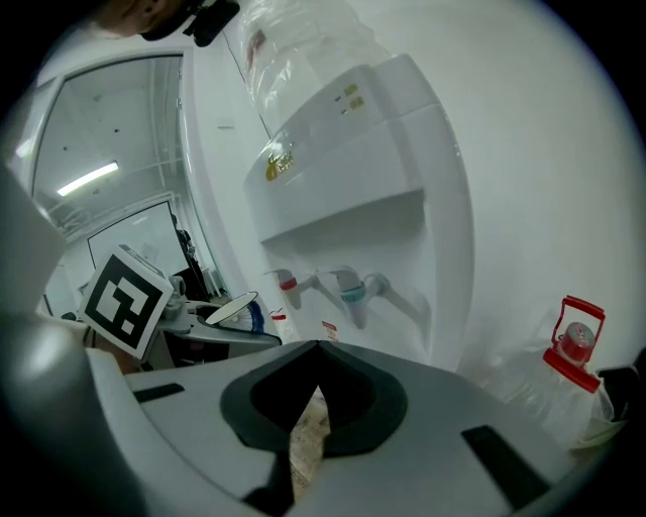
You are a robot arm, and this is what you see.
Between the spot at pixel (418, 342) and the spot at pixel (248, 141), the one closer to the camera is the spot at pixel (418, 342).
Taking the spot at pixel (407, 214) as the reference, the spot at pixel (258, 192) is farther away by 7.9 cm.
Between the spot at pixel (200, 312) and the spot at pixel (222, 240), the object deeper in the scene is the spot at pixel (222, 240).
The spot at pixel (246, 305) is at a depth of 14.8 cm.
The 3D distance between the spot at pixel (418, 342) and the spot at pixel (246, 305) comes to 19.4 cm.
